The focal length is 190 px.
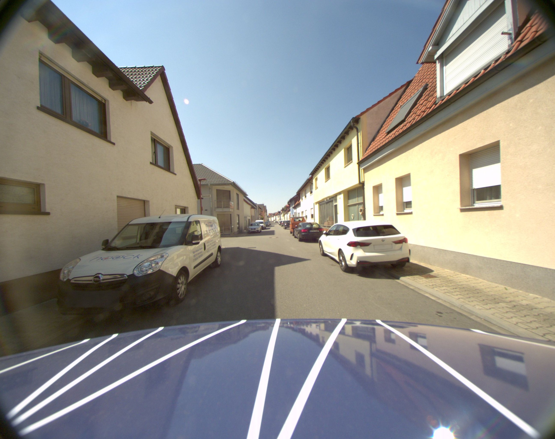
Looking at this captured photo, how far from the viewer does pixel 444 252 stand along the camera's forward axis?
5.10 meters

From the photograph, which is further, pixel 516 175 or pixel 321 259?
pixel 321 259

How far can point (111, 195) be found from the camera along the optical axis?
19.3 feet

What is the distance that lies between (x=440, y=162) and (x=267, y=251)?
7912mm

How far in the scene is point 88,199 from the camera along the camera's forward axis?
5.14 meters

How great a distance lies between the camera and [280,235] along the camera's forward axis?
69.3ft

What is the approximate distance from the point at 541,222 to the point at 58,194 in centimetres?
945

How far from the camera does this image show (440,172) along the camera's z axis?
5128 millimetres

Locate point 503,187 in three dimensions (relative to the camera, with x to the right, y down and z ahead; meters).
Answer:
(4.34, -0.65, 3.76)

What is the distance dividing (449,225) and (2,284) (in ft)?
30.9

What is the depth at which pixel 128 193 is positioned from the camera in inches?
259

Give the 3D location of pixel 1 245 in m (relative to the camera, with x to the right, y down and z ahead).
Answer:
(-4.97, 0.42, 3.49)

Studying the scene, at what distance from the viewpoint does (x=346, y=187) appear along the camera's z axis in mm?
11944

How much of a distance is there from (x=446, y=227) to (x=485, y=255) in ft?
3.53

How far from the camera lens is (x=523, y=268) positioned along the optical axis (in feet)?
11.4

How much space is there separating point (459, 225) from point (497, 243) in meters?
0.86

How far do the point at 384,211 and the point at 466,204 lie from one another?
328 centimetres

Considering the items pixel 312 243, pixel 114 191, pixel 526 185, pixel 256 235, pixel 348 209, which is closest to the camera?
pixel 526 185

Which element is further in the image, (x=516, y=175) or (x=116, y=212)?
(x=116, y=212)

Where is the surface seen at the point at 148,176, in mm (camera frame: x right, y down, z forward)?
(-5100, -1746, 7613)

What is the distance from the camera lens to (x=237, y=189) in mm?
25228

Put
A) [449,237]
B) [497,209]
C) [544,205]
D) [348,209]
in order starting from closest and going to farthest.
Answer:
[544,205]
[497,209]
[449,237]
[348,209]
